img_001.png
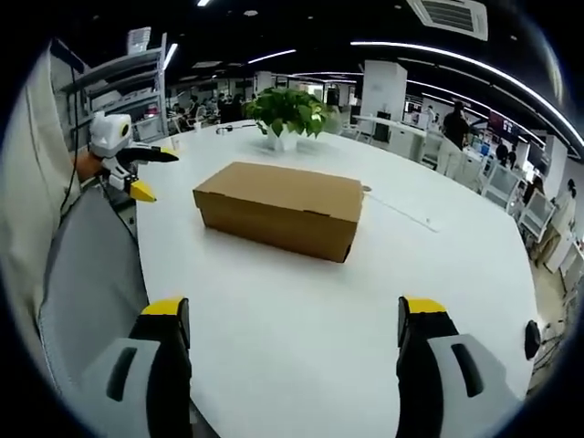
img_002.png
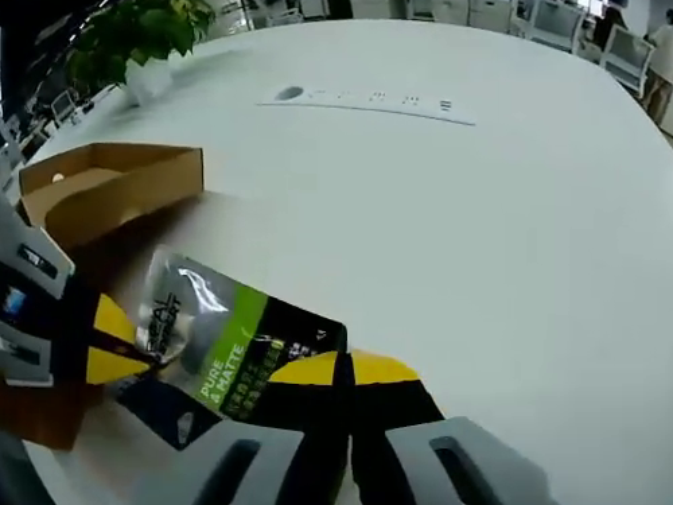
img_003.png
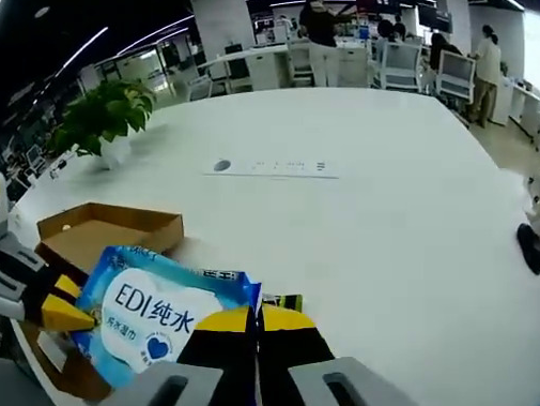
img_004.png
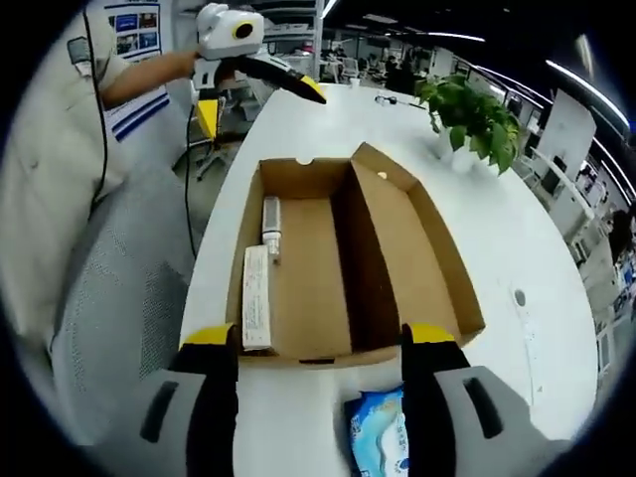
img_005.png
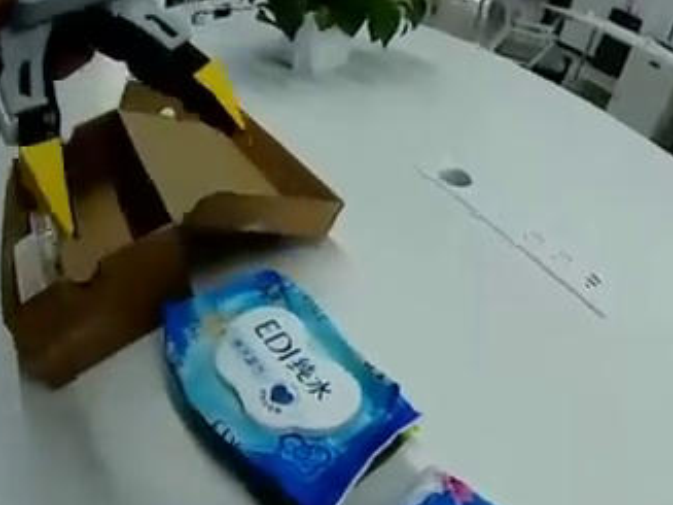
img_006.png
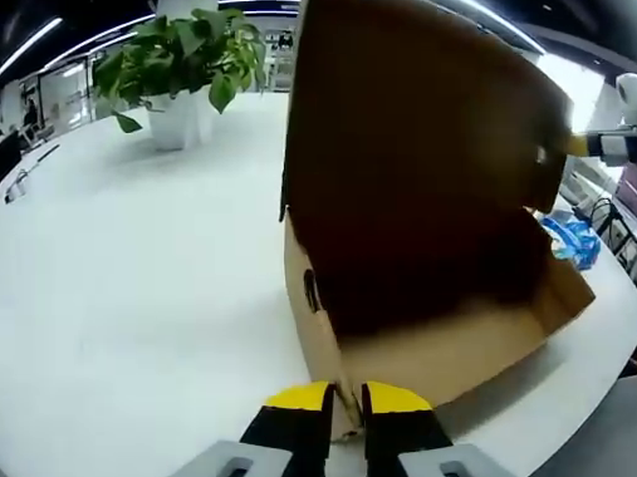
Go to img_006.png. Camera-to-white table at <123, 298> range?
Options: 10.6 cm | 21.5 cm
21.5 cm
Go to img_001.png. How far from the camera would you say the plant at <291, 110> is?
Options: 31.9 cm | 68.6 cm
68.6 cm
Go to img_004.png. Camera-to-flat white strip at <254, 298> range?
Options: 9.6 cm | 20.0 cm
20.0 cm
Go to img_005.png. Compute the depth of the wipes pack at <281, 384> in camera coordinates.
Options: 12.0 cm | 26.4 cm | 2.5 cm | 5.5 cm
26.4 cm
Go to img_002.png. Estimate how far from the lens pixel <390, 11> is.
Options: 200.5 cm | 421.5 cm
200.5 cm
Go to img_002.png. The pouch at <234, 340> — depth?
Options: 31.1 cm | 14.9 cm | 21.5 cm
14.9 cm
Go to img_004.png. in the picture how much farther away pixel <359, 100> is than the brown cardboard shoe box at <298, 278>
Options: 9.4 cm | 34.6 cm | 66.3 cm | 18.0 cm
66.3 cm
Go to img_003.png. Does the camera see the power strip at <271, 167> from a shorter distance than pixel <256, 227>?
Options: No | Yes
No
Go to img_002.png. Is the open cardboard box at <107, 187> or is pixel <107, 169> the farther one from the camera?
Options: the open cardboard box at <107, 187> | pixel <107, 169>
pixel <107, 169>
